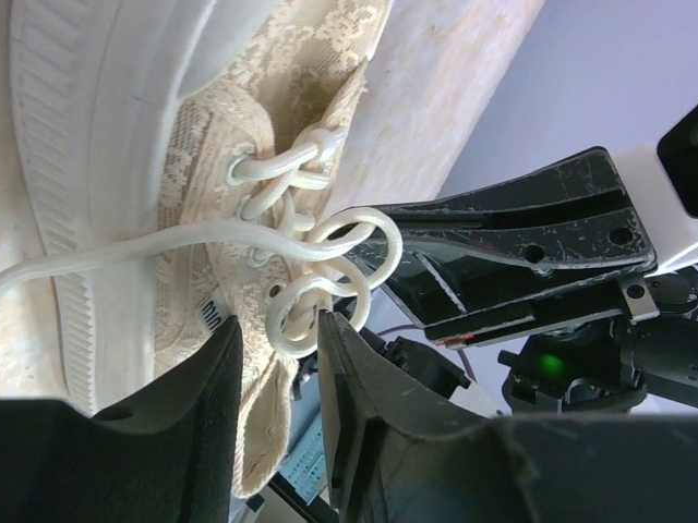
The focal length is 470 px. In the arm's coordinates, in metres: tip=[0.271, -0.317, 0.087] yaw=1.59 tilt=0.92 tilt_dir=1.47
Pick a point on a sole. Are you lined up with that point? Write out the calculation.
Sole: at (106, 70)
Spot straight below the gripper: (269, 311)
Gap right in the image ≈ -0.010 m
Gap up in the image ≈ 0.079 m
Image right, in the arm's axes = (cos(yaw), sin(yaw)) = (cos(1.59), sin(1.59)) = (-0.019, 1.000)
Image up, in the arm's axes = (-sin(yaw), cos(yaw)) = (-1.000, -0.019)
Move = gap right × image right + gap up × image up = -0.010 × (-0.019, 1.000) + 0.079 × (-1.000, -0.019) = (-0.079, -0.012) m
New position = tip + move = (0.271, -0.317) + (-0.079, -0.012) = (0.192, -0.329) m
Length of the move = √((-0.079)² + (-0.012)²) = 0.080 m
Lined up (within 0.02 m)? 0.080 ≥ 0.02, so no
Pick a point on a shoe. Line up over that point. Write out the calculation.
Shoe: at (250, 262)
Spot straight below the gripper: (269, 311)
Gap right in the image ≈ 0.002 m
Gap up in the image ≈ 0.018 m
Image right, in the arm's axes = (cos(yaw), sin(yaw)) = (cos(1.59), sin(1.59)) = (-0.019, 1.000)
Image up, in the arm's axes = (-sin(yaw), cos(yaw)) = (-1.000, -0.019)
Move = gap right × image right + gap up × image up = 0.002 × (-0.019, 1.000) + 0.018 × (-1.000, -0.019) = (-0.018, 0.002) m
New position = tip + move = (0.271, -0.317) + (-0.018, 0.002) = (0.253, -0.315) m
Length of the move = √((-0.018)² + 0.002²) = 0.018 m
Lined up to begin with (within 0.02 m)? 0.018 < 0.02, so yes
